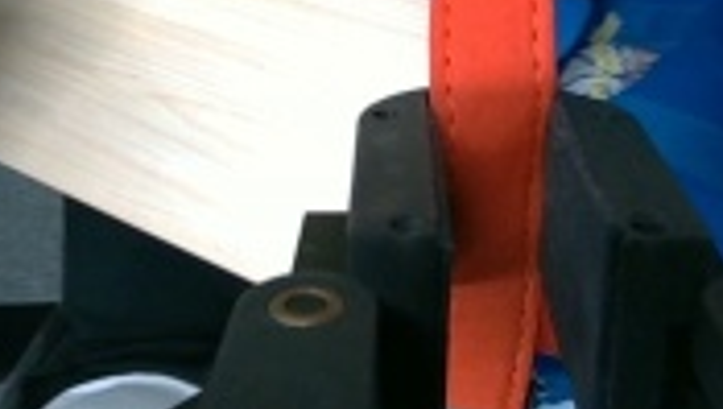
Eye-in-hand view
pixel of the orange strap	489,84
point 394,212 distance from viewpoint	3in.
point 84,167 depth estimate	19in.
